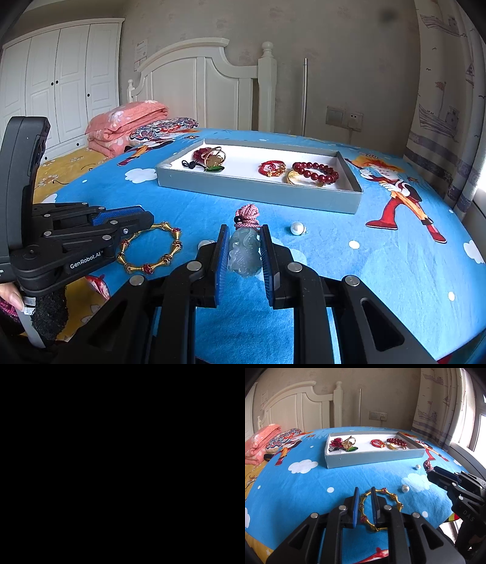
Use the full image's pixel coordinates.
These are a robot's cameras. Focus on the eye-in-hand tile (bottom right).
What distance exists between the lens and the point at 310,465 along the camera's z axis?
199 millimetres

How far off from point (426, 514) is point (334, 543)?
0.464 ft

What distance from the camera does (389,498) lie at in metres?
0.14

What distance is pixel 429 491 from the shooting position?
152 millimetres

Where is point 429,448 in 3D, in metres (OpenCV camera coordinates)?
(0.301, -0.087, 0.353)

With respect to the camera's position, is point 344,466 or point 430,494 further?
point 344,466

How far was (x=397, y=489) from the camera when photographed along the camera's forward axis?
0.515 feet

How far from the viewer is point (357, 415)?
0.79 m

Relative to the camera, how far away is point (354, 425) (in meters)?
0.85

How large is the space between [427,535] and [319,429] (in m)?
0.57

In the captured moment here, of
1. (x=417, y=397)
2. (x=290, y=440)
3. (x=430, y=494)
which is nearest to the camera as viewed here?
(x=430, y=494)

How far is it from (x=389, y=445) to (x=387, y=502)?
0.23 meters

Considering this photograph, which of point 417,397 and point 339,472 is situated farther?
point 417,397

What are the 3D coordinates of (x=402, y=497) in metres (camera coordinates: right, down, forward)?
(0.064, 0.051, 0.143)

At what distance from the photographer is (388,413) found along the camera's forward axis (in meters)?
0.78

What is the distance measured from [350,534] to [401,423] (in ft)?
3.27

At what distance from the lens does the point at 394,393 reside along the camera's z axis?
659 millimetres
